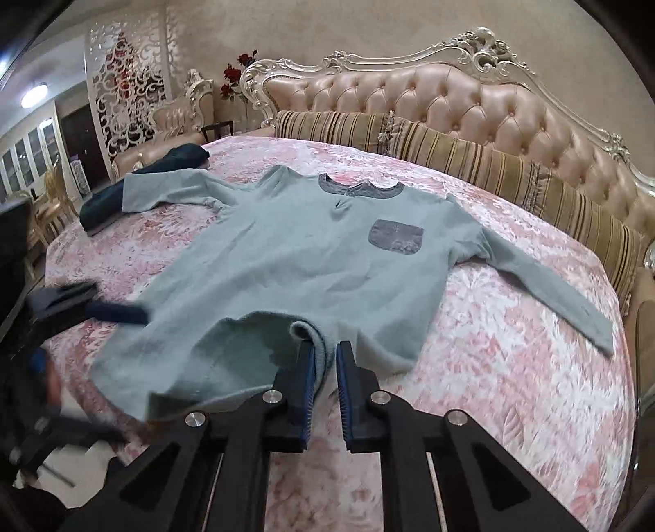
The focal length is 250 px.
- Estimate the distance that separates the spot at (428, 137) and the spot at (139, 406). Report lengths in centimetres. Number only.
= 93.5
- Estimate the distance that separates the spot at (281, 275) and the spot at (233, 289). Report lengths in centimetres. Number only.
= 5.4
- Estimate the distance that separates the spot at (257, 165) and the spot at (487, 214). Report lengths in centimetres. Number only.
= 51.1
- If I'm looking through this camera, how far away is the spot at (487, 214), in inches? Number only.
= 15.0
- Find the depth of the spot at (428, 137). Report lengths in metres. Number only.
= 0.679
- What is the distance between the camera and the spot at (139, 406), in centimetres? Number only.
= 15.8
